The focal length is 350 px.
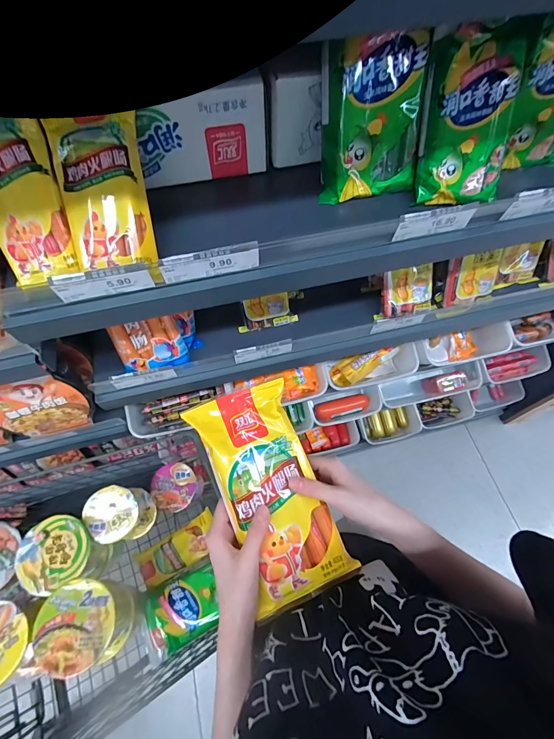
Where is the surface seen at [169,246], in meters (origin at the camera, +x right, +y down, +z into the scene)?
(-0.160, -0.182, 0.524)

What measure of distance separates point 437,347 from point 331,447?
0.550m

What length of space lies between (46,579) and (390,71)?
3.089ft

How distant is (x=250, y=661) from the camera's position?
12.95 inches

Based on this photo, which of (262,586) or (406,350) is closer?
(262,586)

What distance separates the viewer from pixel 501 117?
16.27 inches

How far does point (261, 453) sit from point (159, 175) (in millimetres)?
383

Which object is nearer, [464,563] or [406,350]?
[464,563]

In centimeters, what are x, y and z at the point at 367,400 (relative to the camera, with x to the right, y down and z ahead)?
(27.1, 9.5, 104.9)

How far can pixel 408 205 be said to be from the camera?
47.0 cm

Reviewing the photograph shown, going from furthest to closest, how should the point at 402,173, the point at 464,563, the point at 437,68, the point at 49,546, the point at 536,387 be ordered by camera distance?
1. the point at 536,387
2. the point at 49,546
3. the point at 402,173
4. the point at 437,68
5. the point at 464,563

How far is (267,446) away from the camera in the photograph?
1.237 ft

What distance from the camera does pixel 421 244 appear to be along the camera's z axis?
0.457m

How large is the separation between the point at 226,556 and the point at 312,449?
89.7cm

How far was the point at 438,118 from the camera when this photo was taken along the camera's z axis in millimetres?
411

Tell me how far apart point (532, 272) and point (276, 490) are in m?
0.653

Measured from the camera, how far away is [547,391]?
1.186 m

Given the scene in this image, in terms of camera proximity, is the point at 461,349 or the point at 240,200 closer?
the point at 240,200

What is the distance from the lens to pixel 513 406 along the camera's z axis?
1.308 meters

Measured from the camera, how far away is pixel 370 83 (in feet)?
1.293

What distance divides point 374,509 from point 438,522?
121.0 centimetres

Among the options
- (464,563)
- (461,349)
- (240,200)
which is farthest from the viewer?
(461,349)

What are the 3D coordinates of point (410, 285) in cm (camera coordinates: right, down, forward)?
(24.0, -15.1, 62.9)
